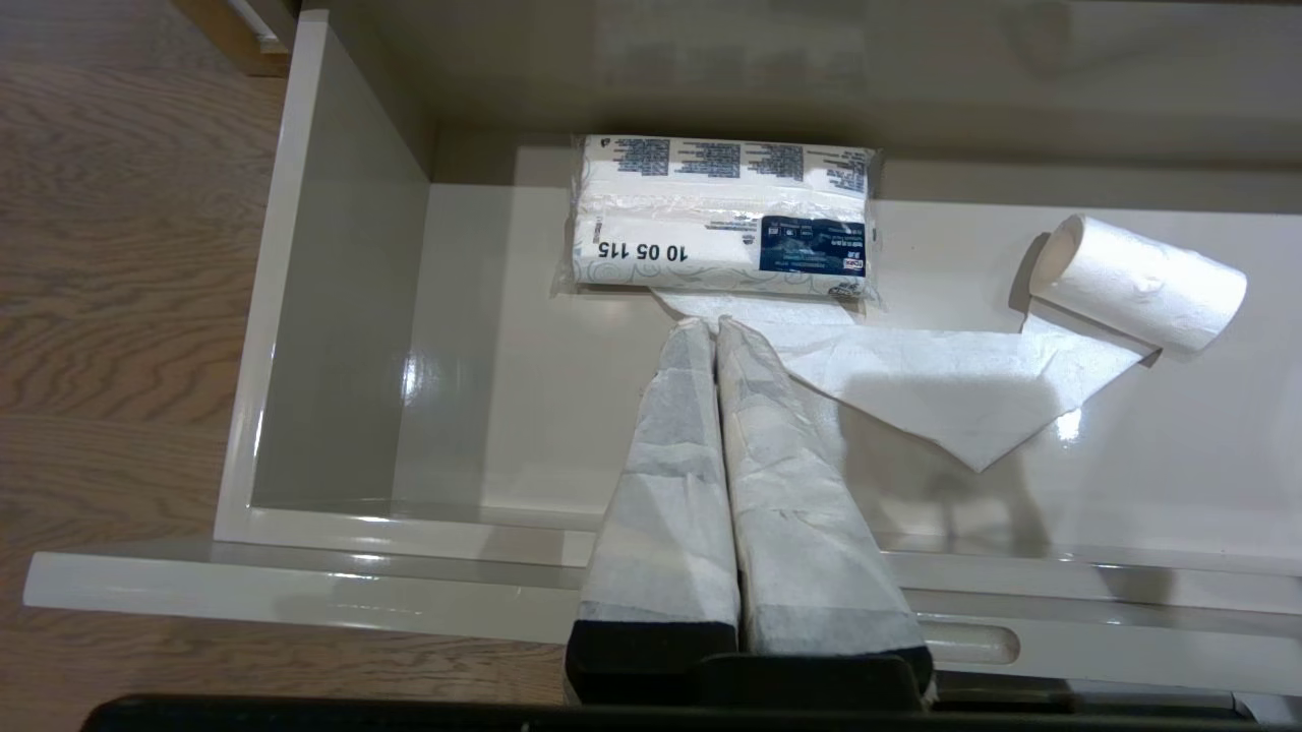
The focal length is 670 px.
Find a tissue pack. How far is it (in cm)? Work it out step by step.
Location: (723, 218)
Edges: (571, 211), (872, 222)
Span in the image = sqrt((872 - 571)**2 + (222 - 211)**2) = 301 px
Actual span ~ 19.4 cm
Depth = focal length * actual span / span in the image = 670 * 19.4 / 301 = 43.2 cm
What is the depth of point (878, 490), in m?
0.434
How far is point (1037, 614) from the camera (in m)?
0.235
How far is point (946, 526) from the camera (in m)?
0.430
